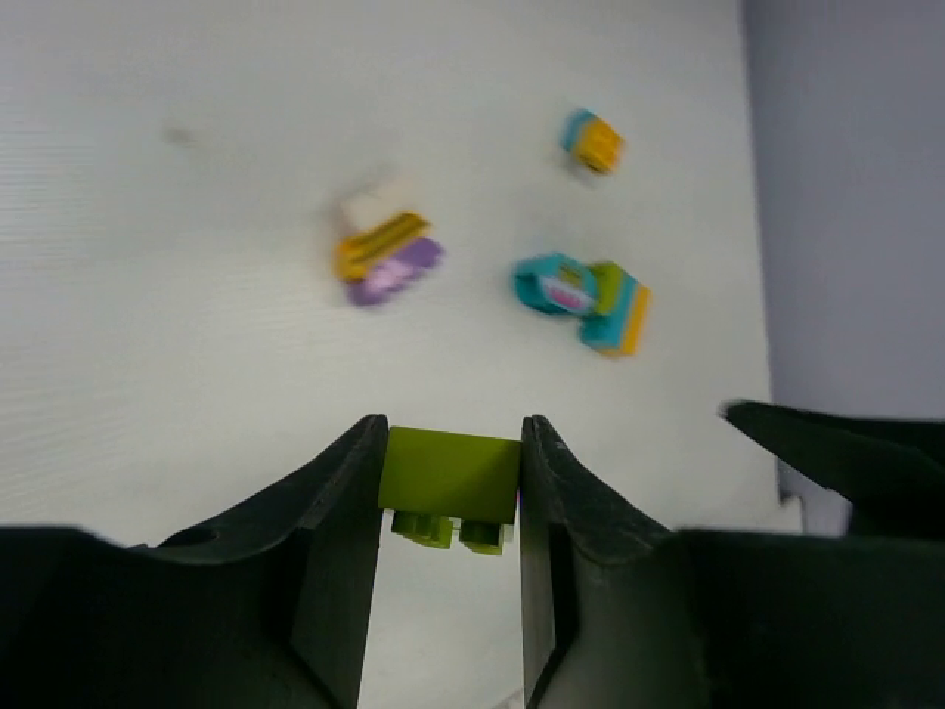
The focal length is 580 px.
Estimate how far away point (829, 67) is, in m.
0.620
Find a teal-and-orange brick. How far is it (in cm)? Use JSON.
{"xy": [620, 306], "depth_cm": 48.4}
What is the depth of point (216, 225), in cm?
32.4
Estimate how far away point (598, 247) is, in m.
0.513
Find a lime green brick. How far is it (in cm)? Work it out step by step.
Pixel: (451, 476)
Opposite edges: (442, 548), (455, 435)
Apparent span = √((455 - 442)² + (548 - 435)²) = 114 px
Actual span ≈ 2.7 cm
Distance from the camera = focal length · actual span / apparent span = 580 · 2.7 / 114 = 13.7 cm
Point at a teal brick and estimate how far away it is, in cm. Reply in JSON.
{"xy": [555, 282], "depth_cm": 43.8}
